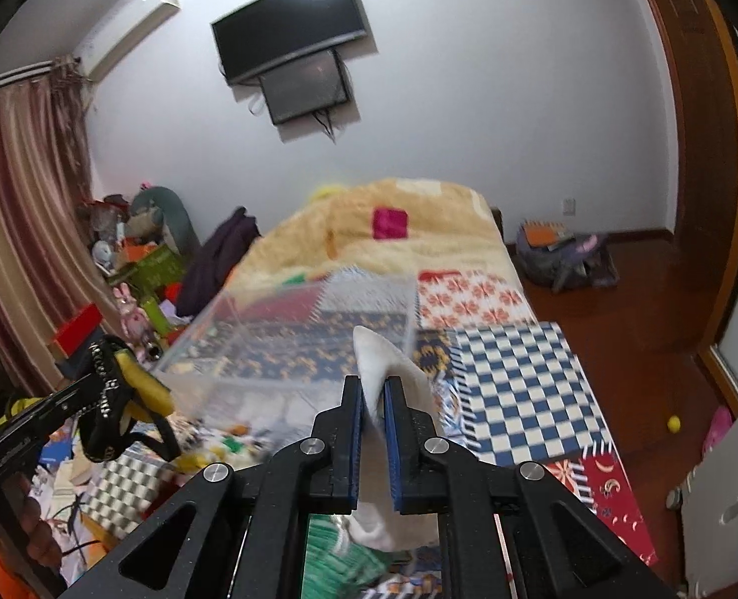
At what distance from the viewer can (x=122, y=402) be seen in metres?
0.15

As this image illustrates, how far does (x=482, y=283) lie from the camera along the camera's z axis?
0.52 m

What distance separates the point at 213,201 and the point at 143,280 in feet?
2.04

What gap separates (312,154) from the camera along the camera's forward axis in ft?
4.73

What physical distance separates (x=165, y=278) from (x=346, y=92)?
4.570 ft

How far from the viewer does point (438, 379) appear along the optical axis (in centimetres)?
29.3

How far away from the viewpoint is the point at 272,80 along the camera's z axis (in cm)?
115.9

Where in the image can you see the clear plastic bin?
[302, 330]

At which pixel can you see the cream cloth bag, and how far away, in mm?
(385, 360), 113 mm

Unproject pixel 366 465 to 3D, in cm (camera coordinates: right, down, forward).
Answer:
(-0.1, 6.3, 10.6)

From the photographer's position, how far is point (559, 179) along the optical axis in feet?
4.37

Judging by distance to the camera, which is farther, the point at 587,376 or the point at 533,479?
the point at 587,376

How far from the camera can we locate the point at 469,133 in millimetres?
1293

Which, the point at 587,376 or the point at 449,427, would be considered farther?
the point at 587,376

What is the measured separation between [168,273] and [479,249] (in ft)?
5.46

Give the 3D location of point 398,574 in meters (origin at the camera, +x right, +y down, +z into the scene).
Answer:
(0.020, 0.178, 0.140)

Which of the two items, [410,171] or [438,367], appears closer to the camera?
[438,367]

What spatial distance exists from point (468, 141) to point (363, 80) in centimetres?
58.8

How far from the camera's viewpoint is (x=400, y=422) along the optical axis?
0.273ft
